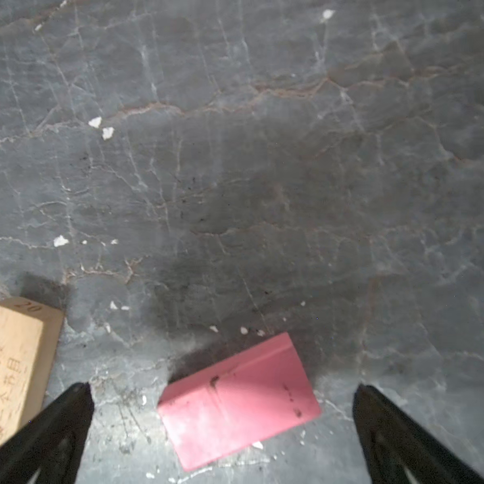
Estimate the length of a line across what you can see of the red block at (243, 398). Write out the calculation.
Real span ≈ 5.8 cm
Edges: (167, 431), (305, 373)
Apparent span = sqrt((305 - 167)^2 + (431 - 373)^2) = 150 px
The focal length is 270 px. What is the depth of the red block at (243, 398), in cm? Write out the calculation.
Distance = focal length * real span / apparent span = 270 * 5.8 / 150 = 10.4 cm
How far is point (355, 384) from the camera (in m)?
0.118
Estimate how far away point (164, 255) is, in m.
0.122
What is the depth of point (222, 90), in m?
0.119
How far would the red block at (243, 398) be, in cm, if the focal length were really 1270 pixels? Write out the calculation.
Distance = focal length * real span / apparent span = 1270 * 5.8 / 150 = 49.1 cm
